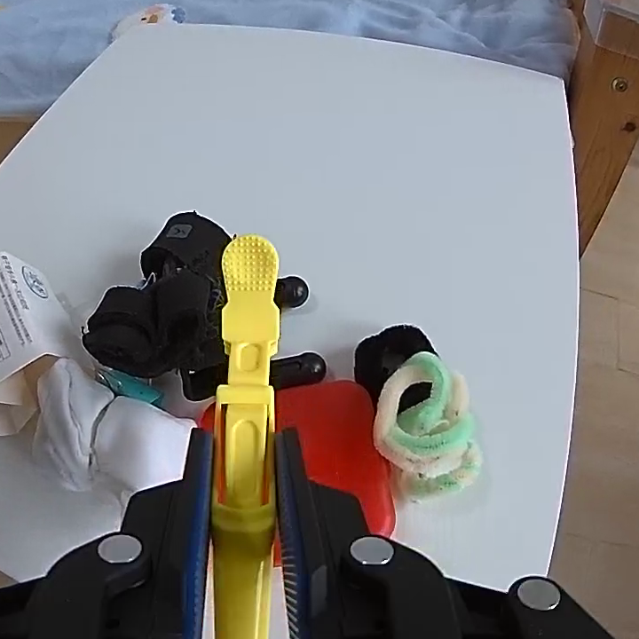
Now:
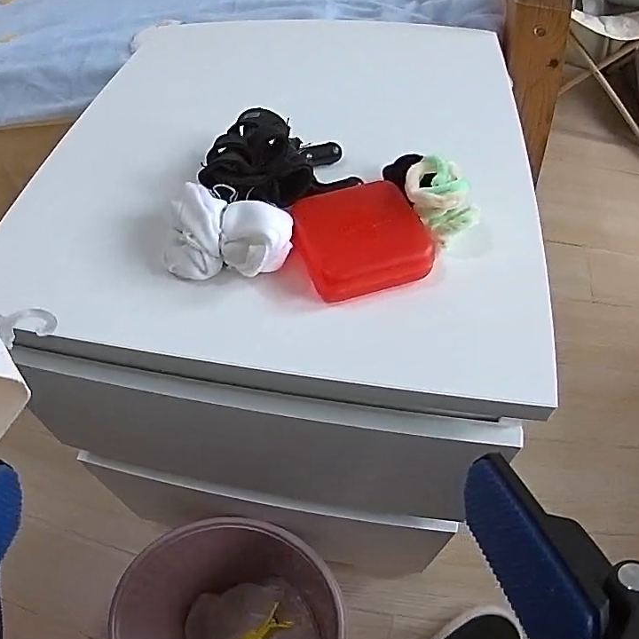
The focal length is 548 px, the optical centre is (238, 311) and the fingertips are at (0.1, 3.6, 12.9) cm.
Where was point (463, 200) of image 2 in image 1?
[455, 458]
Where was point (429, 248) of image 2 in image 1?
[390, 524]
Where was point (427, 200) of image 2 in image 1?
[399, 459]
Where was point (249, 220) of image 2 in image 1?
[125, 454]
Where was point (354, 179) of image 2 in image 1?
[313, 361]
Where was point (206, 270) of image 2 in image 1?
[76, 486]
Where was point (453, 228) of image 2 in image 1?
[432, 492]
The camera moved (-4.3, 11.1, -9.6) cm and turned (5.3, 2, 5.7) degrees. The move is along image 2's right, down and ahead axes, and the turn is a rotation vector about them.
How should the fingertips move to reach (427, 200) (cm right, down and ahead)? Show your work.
Match in image 1: (399, 459)
Lens distortion: small
Without the rotation = (399, 459) rotated by (-5.3, -2, -5.7) degrees = (399, 497)
Shift in y = 497 − 200 = 297 px
Pixels from centre = 497 − 311 = 186 px
Depth = (focal length × move down − pixels from centre × move ahead) ÷ shift = (548 × 11.1 − 186 × (-9.6)) ÷ 297 = (6082.8 − (-1785.6)) ÷ 297 = 7868.4 ÷ 297 = 26.5 cm
Right of the camera ≈ 9.7 cm
Down from the camera ≈ -5.7 cm
Offset = (right, down, depth) − fingertips = (9.7, -5.7, 26.5) − (0.1, 3.6, 12.9) = (9.6, -9.3, 13.6) cm
Is that point where the fingertips would close? no
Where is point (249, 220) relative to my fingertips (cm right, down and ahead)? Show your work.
Match in image 1: (125, 454)
Lens distortion: small
Without the rotation = (125, 454) rotated by (-5.3, -2, -5.7) degrees = (119, 523)
Shift in y = 523 − 220 = 303 px
Pixels from centre = 523 − 311 = 212 px
Depth = (focal length × move down − pixels from centre × move ahead) ÷ shift = (548 × 11.1 − 212 × (-9.6)) ÷ 303 = (6082.8 − (-2035.2)) ÷ 303 = 8118 ÷ 303 = 26.8 cm
Right of the camera = (x − centre x) × depth ÷ focal length = (249 − 238) × 26.8 ÷ 548 = 0.5 cm
Down from the camera = (y − centre y) × depth ÷ focal length = (220 − 311) × 26.8 ÷ 548 = -4.5 cm
Offset = (right, down, depth) − fingertips = (0.5, -4.5, 26.8) − (0.1, 3.6, 12.9) = (0.4, -8.1, 13.9) cm
Is that point where the fingertips would close? no
